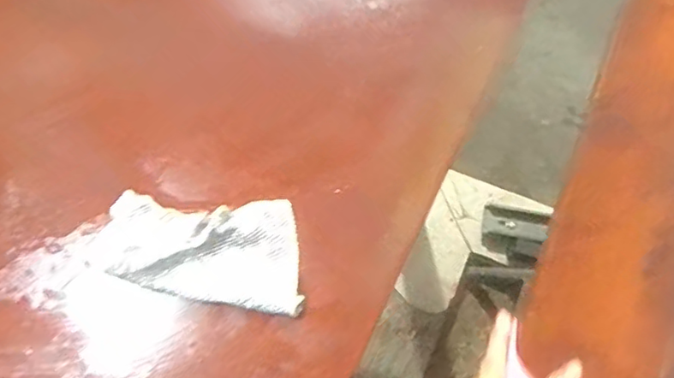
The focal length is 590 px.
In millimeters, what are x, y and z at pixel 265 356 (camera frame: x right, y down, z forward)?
(-61, 143, 501)

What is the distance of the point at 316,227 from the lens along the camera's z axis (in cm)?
53.7

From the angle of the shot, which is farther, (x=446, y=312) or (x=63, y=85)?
(x=446, y=312)

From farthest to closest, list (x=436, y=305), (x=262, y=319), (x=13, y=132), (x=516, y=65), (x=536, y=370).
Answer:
(x=516, y=65), (x=436, y=305), (x=13, y=132), (x=262, y=319), (x=536, y=370)

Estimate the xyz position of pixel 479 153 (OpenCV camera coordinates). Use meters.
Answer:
(0.322, -0.081, 1.330)

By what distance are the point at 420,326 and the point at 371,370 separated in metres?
0.13

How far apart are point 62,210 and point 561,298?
44.7 centimetres

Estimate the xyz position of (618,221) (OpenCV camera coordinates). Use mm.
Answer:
(233, 27, 486)

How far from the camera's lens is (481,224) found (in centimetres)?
119.9

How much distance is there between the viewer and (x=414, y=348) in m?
1.15

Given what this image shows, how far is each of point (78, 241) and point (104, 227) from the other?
0.03 m

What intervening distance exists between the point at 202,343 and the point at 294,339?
8.0cm

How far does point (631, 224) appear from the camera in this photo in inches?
19.14

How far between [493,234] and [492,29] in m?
0.68

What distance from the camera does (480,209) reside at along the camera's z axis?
1.21 meters

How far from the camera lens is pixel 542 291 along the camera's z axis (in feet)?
1.56

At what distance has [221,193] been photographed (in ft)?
1.80

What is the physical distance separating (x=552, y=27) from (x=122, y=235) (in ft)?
3.87

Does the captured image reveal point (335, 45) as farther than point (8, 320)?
Yes

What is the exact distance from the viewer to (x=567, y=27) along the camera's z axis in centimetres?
135.9

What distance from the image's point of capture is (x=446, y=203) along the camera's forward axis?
121.9 cm

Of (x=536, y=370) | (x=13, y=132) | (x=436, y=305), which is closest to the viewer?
(x=536, y=370)

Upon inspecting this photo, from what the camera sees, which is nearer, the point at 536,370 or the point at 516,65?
the point at 536,370
